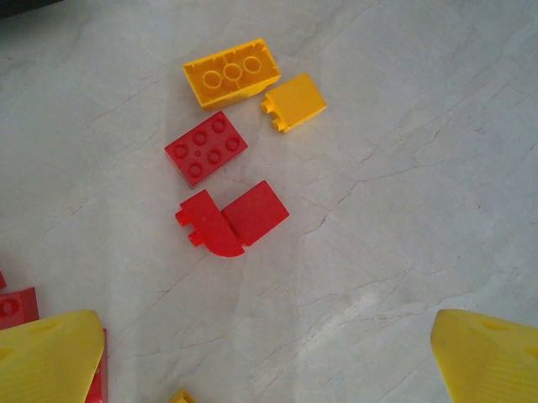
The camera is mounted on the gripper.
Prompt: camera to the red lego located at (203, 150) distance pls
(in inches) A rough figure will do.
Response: 9 in.

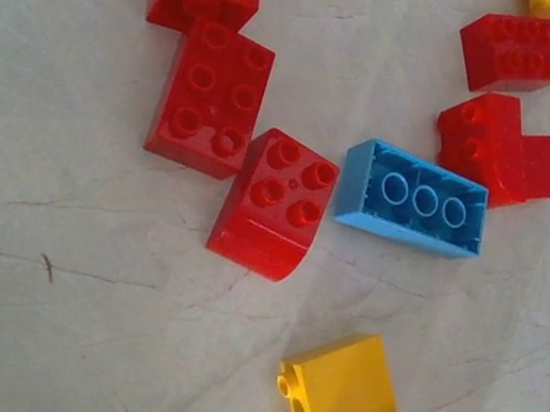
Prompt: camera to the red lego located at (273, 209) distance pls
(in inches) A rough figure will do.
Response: 8 in.

